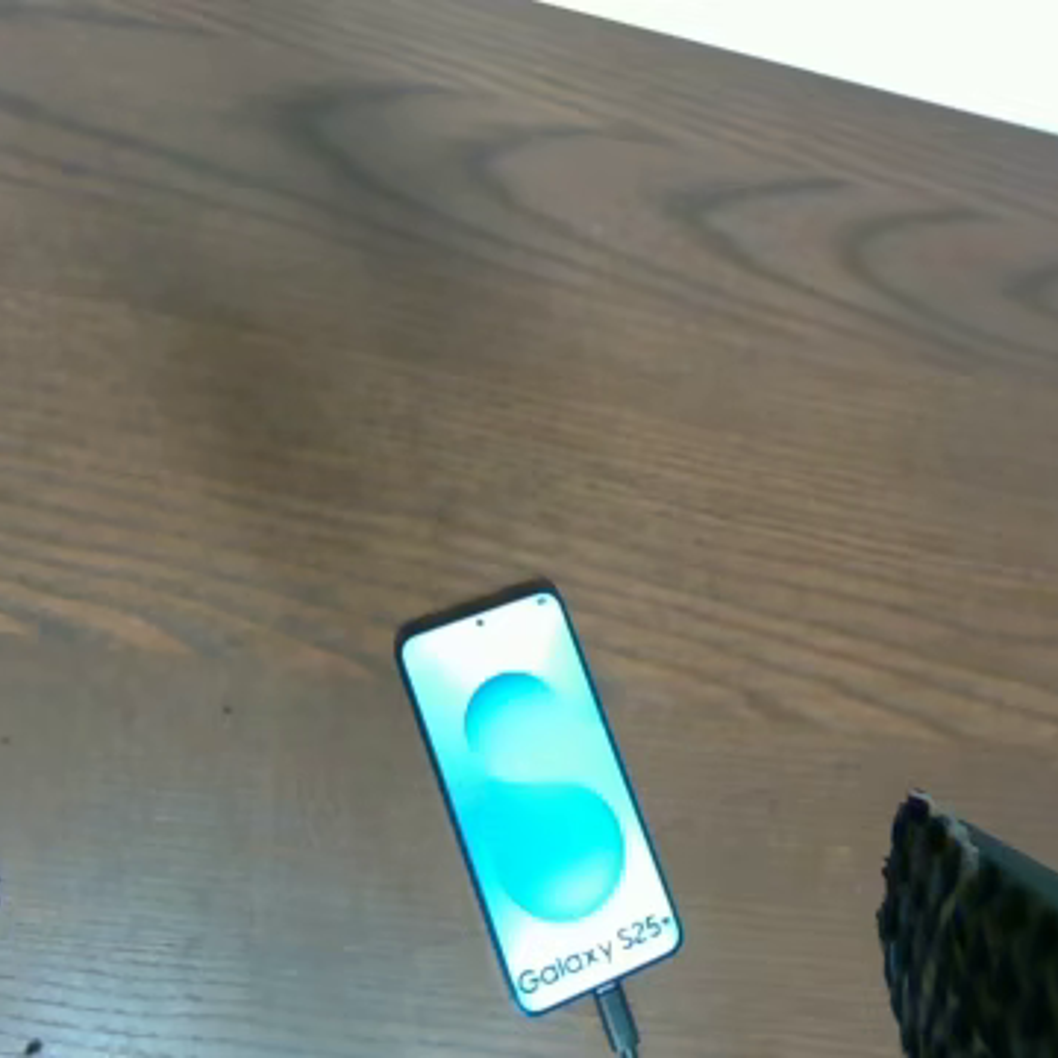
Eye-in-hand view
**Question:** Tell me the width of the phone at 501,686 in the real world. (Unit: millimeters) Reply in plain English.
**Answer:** The real width of the phone at 501,686 is roughly 74 millimeters.

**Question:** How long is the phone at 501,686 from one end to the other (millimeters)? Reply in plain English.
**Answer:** At full length, the phone at 501,686 measures close to 162 millimeters.

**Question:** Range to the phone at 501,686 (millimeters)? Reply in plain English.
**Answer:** From where the picture was taken, the phone at 501,686 is about 395 millimeters away.

